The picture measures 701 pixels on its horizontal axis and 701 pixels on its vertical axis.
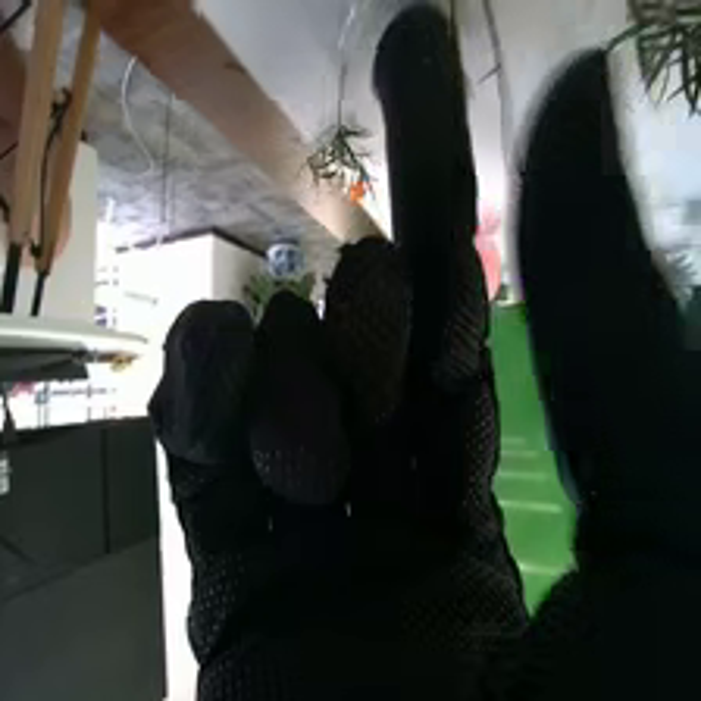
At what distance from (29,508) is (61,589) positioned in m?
0.09

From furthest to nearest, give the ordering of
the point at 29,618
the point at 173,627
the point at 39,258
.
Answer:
1. the point at 173,627
2. the point at 39,258
3. the point at 29,618

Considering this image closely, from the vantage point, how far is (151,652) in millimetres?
707

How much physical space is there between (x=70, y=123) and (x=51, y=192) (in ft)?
0.36

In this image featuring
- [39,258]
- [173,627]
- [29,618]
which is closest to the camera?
[29,618]

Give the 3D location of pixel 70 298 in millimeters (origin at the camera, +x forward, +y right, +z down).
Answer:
(1869, -1513, -149)

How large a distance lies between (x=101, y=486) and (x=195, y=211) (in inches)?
79.08

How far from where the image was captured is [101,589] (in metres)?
0.65

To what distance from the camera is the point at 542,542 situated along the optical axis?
127.1cm

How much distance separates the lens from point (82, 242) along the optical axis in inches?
76.10

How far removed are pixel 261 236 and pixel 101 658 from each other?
2416mm

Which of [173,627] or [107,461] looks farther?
[173,627]

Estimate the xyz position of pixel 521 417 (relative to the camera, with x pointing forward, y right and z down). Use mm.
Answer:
(1300, 617, 144)

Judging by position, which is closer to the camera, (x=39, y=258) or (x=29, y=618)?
(x=29, y=618)

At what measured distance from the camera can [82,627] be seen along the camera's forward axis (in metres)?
0.62

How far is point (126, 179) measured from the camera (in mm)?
2198

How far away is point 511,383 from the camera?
1309 mm

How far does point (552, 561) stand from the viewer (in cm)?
126.2

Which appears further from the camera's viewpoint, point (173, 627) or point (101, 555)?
point (173, 627)

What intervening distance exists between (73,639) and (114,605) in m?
0.06

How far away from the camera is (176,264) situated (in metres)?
3.06

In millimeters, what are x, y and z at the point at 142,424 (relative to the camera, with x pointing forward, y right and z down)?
(740, -446, 90)

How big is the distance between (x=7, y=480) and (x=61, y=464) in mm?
68
